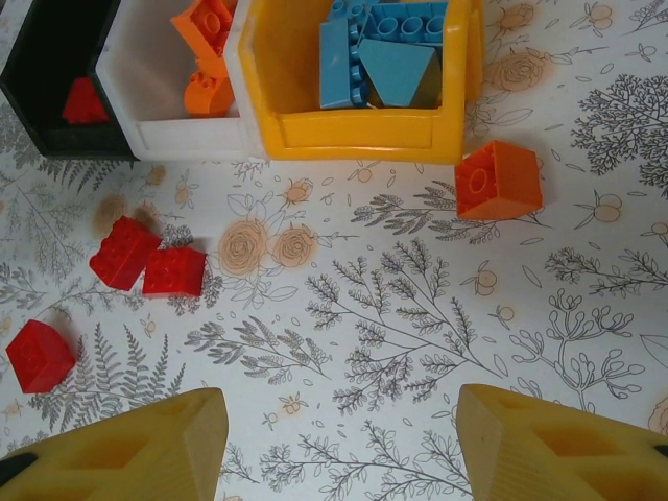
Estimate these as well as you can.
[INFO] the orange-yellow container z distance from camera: 239 millimetres.
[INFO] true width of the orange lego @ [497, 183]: 42 millimetres.
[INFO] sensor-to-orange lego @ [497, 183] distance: 195 millimetres.
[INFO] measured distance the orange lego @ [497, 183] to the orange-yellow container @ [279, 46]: 148 millimetres.
